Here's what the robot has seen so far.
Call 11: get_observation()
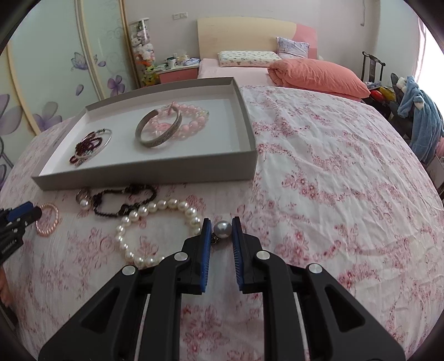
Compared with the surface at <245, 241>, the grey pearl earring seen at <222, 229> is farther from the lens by 3.3cm.
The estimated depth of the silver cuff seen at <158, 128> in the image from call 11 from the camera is 20.6cm.
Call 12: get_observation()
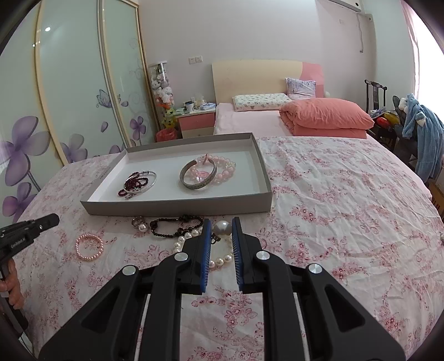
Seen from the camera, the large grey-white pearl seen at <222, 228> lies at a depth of 12.3cm.
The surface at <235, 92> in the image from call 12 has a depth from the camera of 197.2cm.
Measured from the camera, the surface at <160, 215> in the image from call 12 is 23.1cm away.
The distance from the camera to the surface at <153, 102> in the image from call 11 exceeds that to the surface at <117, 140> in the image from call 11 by 6.1cm.
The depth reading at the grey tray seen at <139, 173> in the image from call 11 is 14.0cm.
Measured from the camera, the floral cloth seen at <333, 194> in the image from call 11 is 14.1cm away.
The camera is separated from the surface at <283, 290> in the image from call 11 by 5.1cm.
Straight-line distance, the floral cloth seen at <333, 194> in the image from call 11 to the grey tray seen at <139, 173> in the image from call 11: 18.3cm.
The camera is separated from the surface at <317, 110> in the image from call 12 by 97.5cm.
